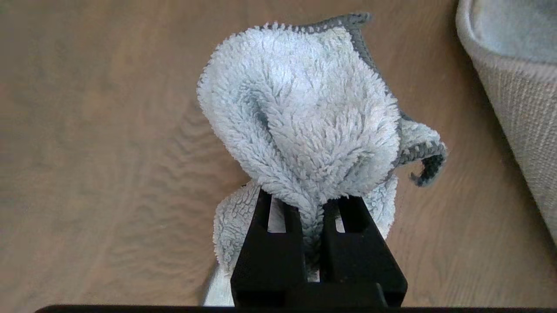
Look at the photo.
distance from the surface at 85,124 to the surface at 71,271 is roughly 10.4 cm
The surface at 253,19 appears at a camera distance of 21.8 cm.
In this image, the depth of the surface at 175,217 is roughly 21.6 cm.
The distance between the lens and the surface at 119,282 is 20.5 cm.
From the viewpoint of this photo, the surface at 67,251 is 19.7 cm away.
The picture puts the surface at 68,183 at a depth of 19.7 cm.
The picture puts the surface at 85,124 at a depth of 19.6 cm.
